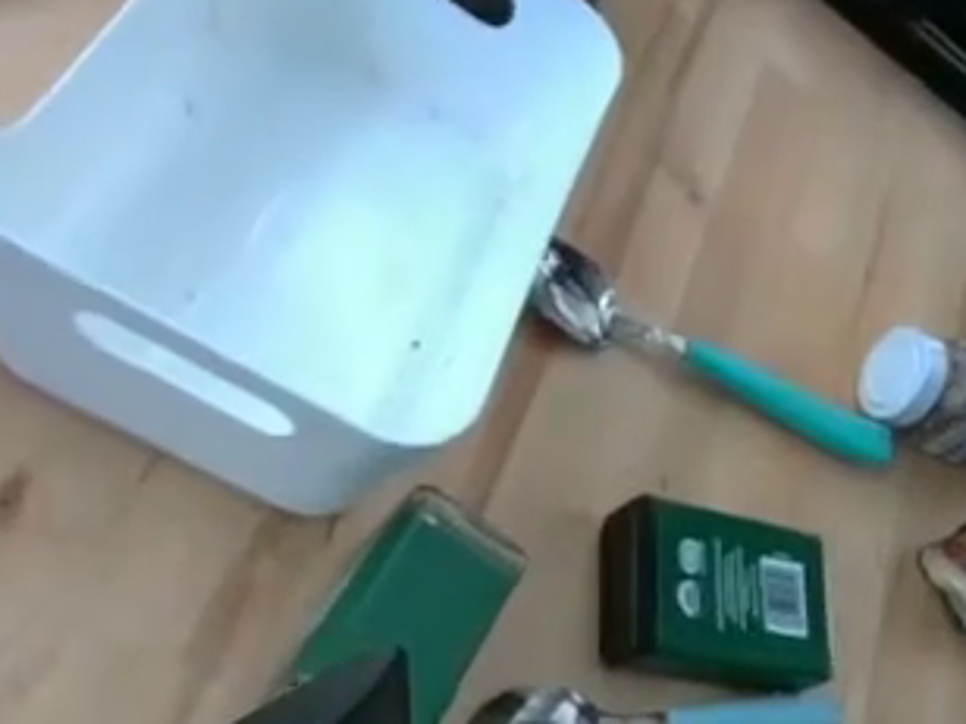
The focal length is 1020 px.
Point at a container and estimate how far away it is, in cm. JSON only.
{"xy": [261, 211], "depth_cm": 34.9}
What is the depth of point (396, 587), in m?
0.285
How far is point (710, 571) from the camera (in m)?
0.360
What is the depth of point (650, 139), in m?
0.470
